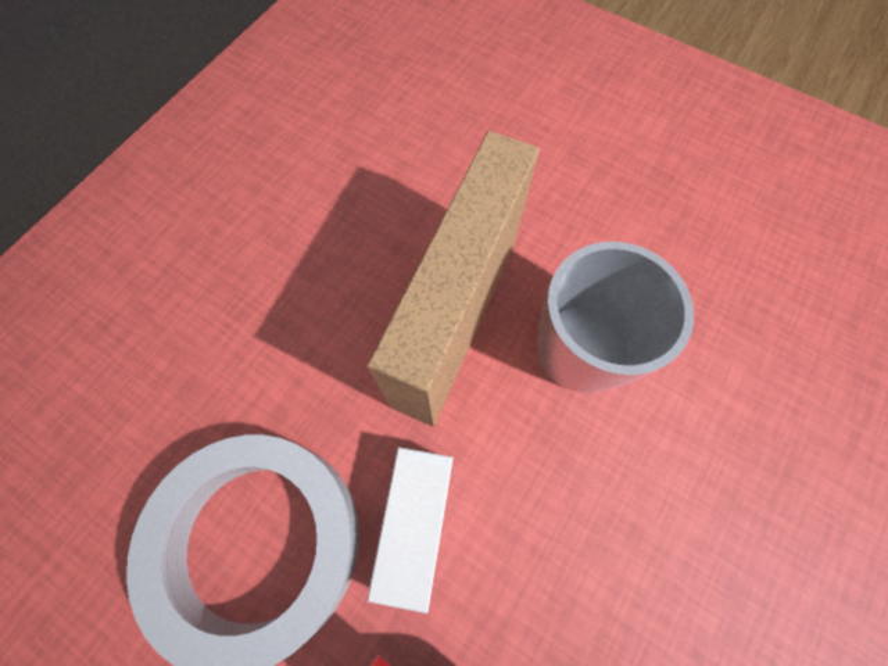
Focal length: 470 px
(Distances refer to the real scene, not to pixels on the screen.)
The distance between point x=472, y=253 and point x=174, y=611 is 21.8 cm.
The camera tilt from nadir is 20 degrees.
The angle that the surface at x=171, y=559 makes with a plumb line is 0 degrees.
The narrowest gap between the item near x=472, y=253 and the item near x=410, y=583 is 1.7 cm.
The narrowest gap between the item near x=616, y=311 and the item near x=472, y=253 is 2.9 cm.
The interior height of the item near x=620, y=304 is 6.2 cm.
